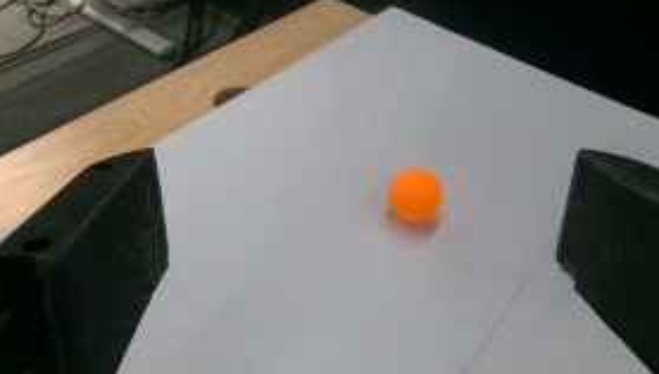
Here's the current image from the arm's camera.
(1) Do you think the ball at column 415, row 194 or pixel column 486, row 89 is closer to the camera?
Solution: The ball at column 415, row 194
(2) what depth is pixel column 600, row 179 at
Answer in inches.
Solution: 3.7 inches
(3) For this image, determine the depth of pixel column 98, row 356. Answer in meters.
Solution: 0.077 meters
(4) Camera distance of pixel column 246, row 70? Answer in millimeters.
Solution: 568 millimeters
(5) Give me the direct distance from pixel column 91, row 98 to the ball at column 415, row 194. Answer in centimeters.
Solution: 151.0 centimeters
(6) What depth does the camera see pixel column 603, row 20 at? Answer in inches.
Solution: 41.8 inches
